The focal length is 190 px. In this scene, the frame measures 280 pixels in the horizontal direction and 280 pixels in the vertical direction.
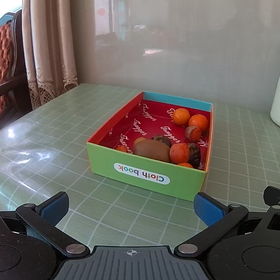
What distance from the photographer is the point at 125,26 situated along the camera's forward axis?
1.945ft

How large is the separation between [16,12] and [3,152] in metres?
0.796

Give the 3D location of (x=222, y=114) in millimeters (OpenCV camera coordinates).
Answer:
(229, -71, 490)

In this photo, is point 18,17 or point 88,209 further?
point 18,17

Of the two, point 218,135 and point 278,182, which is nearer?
point 278,182

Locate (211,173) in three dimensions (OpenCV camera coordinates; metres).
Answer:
(0.120, 0.055, 0.298)

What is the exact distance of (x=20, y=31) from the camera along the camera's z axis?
0.625 meters

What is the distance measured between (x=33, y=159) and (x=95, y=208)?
173mm

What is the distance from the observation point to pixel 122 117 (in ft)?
1.199

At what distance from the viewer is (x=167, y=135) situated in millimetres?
387

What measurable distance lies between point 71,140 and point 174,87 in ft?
1.375

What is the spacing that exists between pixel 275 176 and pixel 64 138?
0.426 m

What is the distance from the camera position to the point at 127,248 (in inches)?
2.35

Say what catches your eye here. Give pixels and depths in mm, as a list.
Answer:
- open cardboard box (145, 172): 247 mm
- brown kiwi (152, 150): 277 mm
- small orange fruit (179, 153): 271 mm
- reddish-brown fruit (193, 133): 358 mm

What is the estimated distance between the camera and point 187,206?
9.45 inches

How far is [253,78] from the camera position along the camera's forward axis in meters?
0.515

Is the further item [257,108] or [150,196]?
[257,108]

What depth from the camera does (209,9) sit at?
0.463 metres
